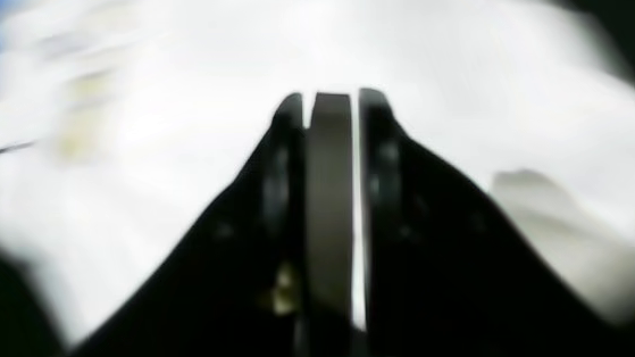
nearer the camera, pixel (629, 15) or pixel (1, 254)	pixel (629, 15)
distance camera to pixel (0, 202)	35.2 cm
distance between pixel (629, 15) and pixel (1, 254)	33.8 cm
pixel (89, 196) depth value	33.4 cm
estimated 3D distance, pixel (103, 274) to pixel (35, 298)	4.0 cm
